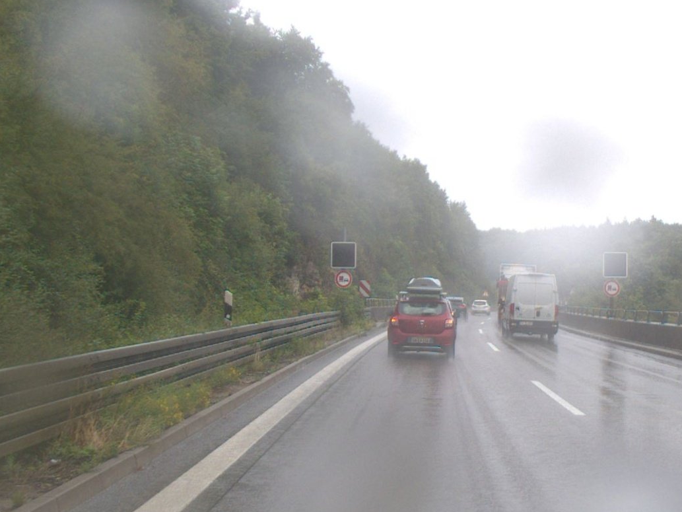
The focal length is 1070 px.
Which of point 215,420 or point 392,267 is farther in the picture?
point 392,267

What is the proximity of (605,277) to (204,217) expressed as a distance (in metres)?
21.8

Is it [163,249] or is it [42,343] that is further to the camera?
[163,249]

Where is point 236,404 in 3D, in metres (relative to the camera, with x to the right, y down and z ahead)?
(-1.37, 1.88, 14.32)

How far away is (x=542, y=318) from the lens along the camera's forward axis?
1614 inches

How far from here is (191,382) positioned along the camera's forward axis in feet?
45.3

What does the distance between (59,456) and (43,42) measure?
12.7m

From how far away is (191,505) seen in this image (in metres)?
7.95

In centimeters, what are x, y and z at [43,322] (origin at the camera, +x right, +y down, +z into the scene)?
(-364, 79, 1353)

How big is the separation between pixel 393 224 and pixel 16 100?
107 feet

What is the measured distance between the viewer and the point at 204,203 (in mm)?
32816

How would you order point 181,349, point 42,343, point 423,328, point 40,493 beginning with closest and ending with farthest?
point 40,493, point 42,343, point 181,349, point 423,328

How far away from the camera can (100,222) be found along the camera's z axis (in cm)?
1793

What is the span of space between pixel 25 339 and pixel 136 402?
108 inches

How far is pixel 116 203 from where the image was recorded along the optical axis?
18.4 meters

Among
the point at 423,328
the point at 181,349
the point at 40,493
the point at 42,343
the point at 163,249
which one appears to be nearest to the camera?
the point at 40,493

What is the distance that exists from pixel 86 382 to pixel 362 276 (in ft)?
123

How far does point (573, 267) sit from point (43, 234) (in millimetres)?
35491

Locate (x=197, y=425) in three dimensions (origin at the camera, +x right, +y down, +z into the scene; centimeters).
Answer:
(-155, 177, 1180)

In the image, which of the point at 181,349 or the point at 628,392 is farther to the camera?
the point at 628,392

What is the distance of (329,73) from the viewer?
4629 centimetres

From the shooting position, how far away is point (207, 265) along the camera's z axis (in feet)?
106

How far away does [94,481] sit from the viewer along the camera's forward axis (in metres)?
8.15
